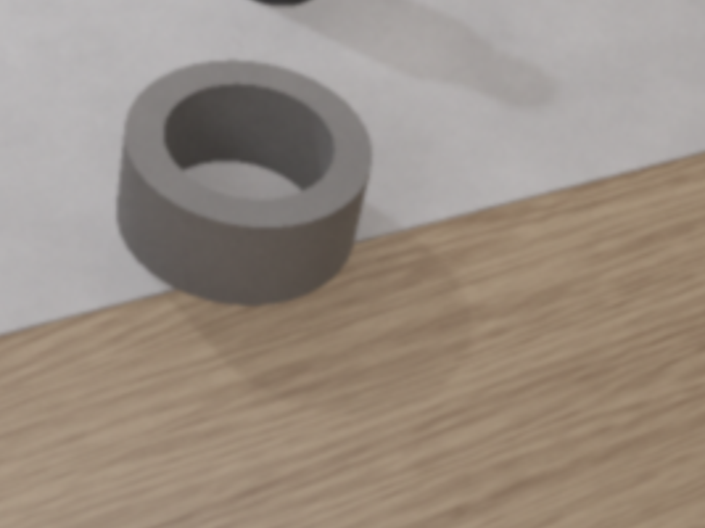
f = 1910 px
**Question:** Please report the distance between the lens and the spot at pixel <262, 304>. Don't use digits.
**Answer:** eight hundred thirty-one millimetres

**Question:** Report the depth value at the spot at pixel <114, 35>. Don't use digits.
**Answer:** nine hundred forty-six millimetres

**Question:** Give the depth of the spot at pixel <223, 80> relative to the camera. Don't use digits.
**Answer:** eight hundred sixty millimetres

**Question:** Kindly provide the distance between the spot at pixel <281, 172> and the spot at pixel <223, 260>. Don't use digits.
**Answer:** ninety-four millimetres

**Question:** The spot at pixel <223, 260> — depth? Don't use digits.
**Answer:** eight hundred ten millimetres

**Question:** how far away is the spot at pixel <349, 460> from the camera in this shot
Don't use digits.
**Answer:** seven hundred eighty-one millimetres

**Question:** From where this photo was taken, how far away is the spot at pixel <423, 355>? Don't use digits.
**Answer:** eight hundred twenty-nine millimetres

